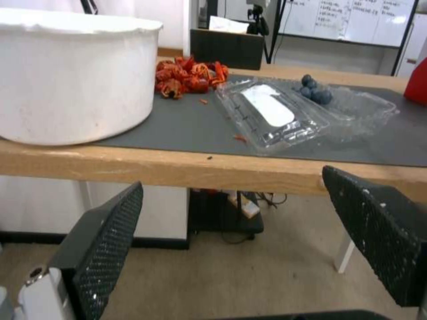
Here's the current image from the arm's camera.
The surface at column 247, row 108 sits 0.306 m from the camera.
From the viewpoint of this photo, the lid seen at column 269, row 107 is 0.294 m away.
From the camera's viewpoint, the closer of the surface at column 139, row 115 and the surface at column 29, row 227 is the surface at column 139, row 115.
